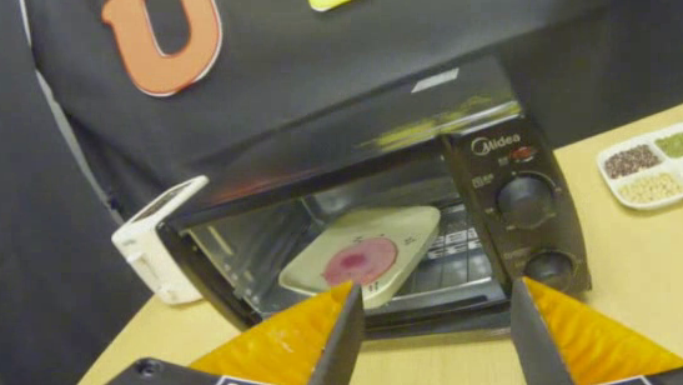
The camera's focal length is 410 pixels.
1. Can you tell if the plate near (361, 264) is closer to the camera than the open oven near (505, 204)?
no
